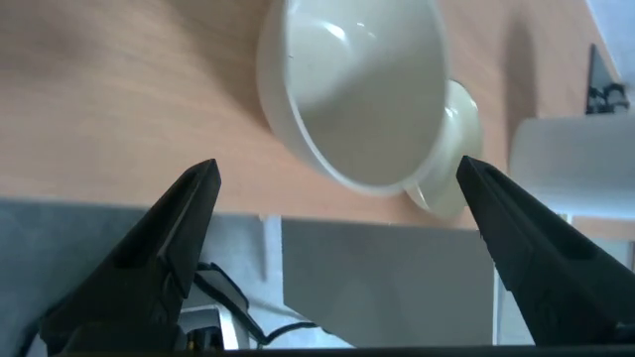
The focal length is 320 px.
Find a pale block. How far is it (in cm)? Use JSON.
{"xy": [571, 149], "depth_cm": 43.0}
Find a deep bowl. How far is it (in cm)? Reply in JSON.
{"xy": [367, 89], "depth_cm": 23.9}
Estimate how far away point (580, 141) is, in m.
0.42
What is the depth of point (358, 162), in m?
0.21
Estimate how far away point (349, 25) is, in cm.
22.5
